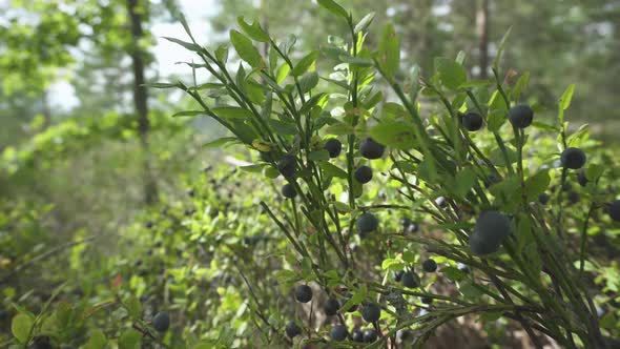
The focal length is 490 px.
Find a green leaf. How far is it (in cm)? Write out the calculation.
Pixel: (389, 53)
Endpoints: (389, 24), (389, 80)
Size in pixels = 80 − 24 = 56 px
True size ≈ 1.8 cm
Depth = focal length × true size / size in pixels = 490 × 1.8 / 56 = 15.8 cm
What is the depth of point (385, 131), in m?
0.156
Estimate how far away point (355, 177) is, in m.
0.212
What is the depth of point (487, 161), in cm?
19.2
